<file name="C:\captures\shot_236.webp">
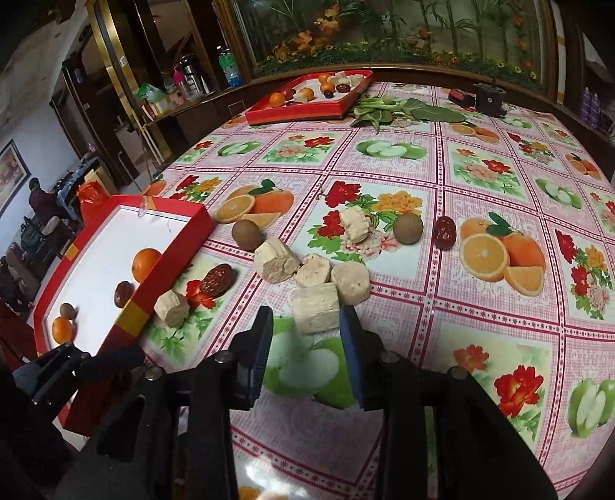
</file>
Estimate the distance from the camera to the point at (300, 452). 94 millimeters.
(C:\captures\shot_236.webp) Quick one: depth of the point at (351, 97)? 347 millimeters.
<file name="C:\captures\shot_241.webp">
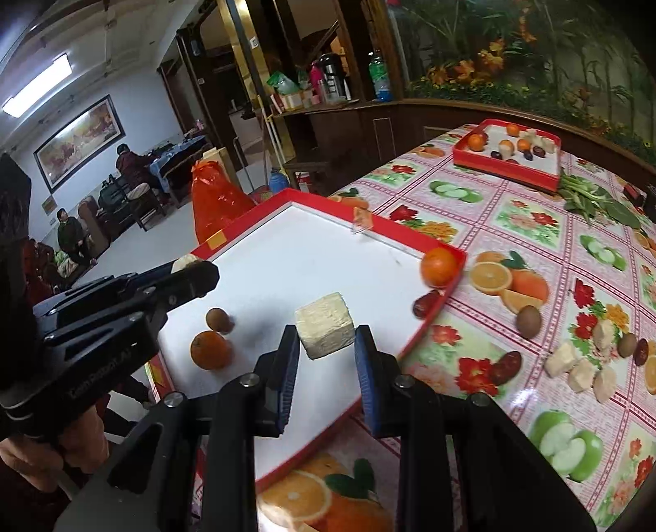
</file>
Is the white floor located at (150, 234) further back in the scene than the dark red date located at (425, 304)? Yep.
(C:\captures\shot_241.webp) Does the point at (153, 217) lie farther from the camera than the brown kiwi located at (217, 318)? Yep.
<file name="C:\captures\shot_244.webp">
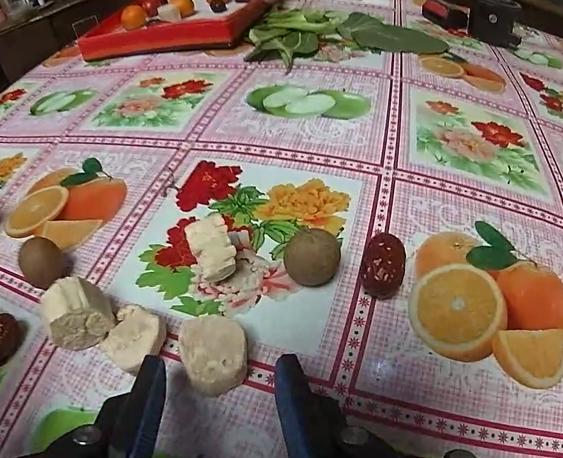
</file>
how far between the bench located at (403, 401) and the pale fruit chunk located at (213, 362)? 70 millimeters.
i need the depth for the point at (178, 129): 238 millimeters.
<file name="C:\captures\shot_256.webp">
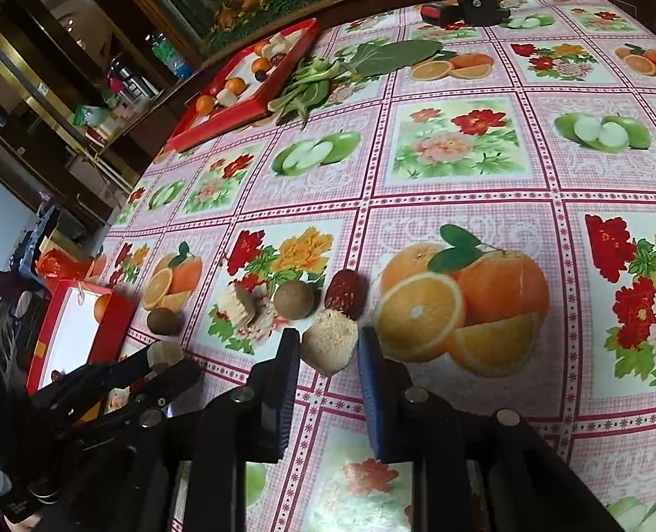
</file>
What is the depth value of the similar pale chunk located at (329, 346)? 119 millimeters.
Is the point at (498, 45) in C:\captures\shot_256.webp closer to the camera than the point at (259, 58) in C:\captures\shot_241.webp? Yep.
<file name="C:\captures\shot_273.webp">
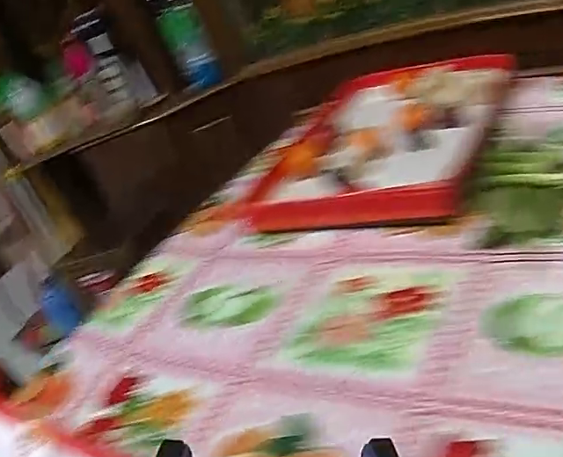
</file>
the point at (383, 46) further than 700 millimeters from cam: Yep.
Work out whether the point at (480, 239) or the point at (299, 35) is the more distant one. The point at (299, 35).
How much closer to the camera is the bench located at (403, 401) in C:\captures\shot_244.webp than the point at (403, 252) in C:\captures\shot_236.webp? 45 millimeters.
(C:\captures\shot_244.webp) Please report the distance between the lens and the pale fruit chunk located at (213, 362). 117 millimeters.
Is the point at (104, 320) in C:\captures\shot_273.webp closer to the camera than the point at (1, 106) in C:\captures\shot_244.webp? Nope.
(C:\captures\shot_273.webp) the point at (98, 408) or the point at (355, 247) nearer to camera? The point at (98, 408).
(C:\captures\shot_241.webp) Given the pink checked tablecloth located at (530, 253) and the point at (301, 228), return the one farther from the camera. The point at (301, 228).
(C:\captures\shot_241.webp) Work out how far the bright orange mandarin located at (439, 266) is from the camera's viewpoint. 192 millimeters.
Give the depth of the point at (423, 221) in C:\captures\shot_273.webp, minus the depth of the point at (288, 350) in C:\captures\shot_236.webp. 262 millimeters.
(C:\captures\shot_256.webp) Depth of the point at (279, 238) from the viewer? 217 millimeters.
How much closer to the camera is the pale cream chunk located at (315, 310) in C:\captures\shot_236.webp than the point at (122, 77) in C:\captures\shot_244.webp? 196 millimeters.
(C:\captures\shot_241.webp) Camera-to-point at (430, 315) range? 166 millimeters.
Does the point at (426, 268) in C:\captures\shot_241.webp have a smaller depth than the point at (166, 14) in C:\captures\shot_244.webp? Yep.
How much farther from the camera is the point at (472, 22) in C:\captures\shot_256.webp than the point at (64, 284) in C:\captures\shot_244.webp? 146 millimeters.
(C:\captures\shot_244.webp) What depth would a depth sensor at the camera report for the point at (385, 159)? 204 millimeters.
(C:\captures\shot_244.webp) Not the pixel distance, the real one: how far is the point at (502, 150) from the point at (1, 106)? 482 millimeters.
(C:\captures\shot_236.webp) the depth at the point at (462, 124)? 278 millimeters.
